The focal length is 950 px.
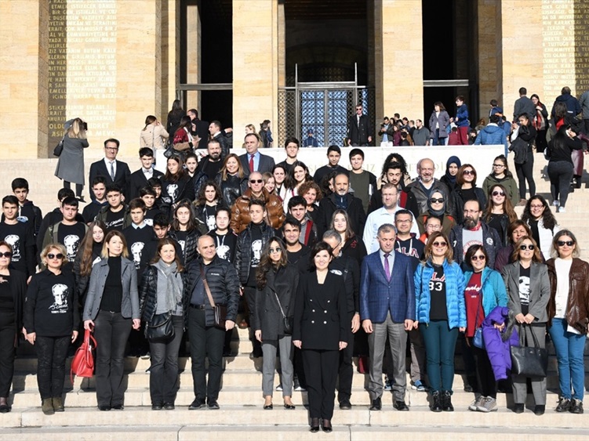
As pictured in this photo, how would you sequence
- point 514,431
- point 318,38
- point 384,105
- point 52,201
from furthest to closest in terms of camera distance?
point 318,38 > point 384,105 > point 52,201 > point 514,431

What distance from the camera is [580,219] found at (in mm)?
13741

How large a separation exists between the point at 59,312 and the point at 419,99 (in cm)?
1409

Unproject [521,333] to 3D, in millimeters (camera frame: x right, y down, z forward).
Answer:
(2245, 1115, 9319)

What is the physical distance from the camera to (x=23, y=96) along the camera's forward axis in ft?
73.2

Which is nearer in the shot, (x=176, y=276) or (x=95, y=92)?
(x=176, y=276)

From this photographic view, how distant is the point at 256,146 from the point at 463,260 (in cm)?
412

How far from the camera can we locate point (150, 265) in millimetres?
9629

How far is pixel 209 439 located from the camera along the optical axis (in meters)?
8.94

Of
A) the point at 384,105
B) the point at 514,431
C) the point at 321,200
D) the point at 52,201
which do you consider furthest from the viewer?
the point at 384,105

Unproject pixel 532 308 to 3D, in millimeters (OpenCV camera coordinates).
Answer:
(2330, 861, 9255)

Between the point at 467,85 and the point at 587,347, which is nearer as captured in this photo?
the point at 587,347

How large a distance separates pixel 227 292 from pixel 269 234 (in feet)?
3.10

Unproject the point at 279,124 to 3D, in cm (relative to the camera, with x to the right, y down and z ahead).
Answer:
(-38, -247, 2425)

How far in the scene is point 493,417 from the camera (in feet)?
30.1

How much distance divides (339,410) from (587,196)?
24.5 ft

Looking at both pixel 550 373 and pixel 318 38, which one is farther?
pixel 318 38

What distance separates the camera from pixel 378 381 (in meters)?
9.40

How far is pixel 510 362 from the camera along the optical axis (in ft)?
30.0

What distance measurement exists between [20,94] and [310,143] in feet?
23.4

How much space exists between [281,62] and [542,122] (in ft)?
34.6

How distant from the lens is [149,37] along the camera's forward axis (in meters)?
23.0

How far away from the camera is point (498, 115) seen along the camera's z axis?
17.1 m
